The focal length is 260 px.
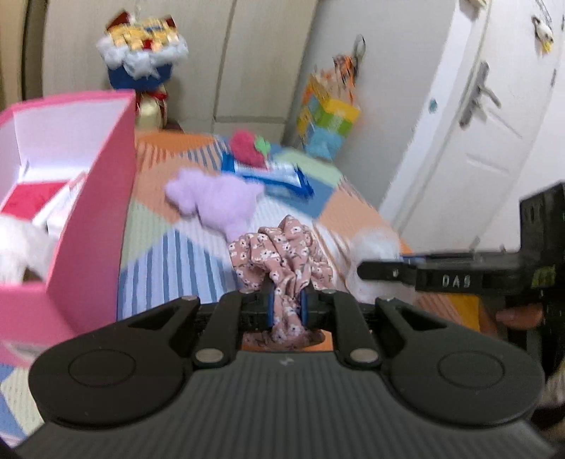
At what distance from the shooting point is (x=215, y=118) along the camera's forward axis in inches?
39.54

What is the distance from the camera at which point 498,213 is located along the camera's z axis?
110.9 centimetres

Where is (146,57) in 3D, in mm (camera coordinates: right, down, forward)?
(-351, -406, 507)

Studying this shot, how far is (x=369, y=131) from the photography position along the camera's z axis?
29.48 inches

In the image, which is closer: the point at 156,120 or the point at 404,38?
the point at 404,38

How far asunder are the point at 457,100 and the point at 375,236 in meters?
0.631

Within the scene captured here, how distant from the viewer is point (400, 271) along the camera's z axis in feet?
0.614

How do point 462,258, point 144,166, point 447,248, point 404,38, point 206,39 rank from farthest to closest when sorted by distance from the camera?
point 447,248, point 206,39, point 404,38, point 144,166, point 462,258

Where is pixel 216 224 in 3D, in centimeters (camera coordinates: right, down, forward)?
(-7.0, 0.6, 26.4)

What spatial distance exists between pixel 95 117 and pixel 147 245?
0.189 meters

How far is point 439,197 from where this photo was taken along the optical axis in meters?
0.810

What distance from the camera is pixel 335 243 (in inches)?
12.23

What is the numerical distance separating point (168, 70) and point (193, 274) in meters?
0.665

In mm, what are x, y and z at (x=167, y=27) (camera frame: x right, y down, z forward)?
(-339, -548, 554)

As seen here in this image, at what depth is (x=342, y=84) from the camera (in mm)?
772

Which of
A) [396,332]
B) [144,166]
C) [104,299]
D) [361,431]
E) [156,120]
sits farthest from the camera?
[156,120]

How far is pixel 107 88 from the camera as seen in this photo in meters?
0.687

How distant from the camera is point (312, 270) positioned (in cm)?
14.7

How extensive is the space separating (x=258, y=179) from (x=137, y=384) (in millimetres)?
302

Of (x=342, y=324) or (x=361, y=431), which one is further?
(x=342, y=324)

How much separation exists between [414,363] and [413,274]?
0.448 feet

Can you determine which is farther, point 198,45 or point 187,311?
point 198,45

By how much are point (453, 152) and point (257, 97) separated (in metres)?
0.791
